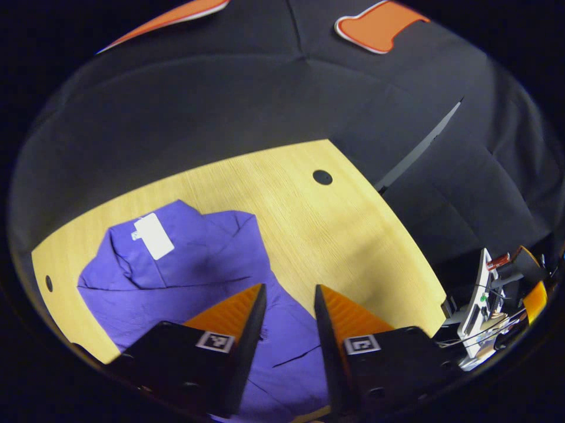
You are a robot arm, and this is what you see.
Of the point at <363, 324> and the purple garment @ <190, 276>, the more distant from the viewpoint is the purple garment @ <190, 276>.
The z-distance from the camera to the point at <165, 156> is thirty centimetres.
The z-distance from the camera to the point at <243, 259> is thirty-two centimetres.
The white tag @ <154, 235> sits thirty-one centimetres from the camera.
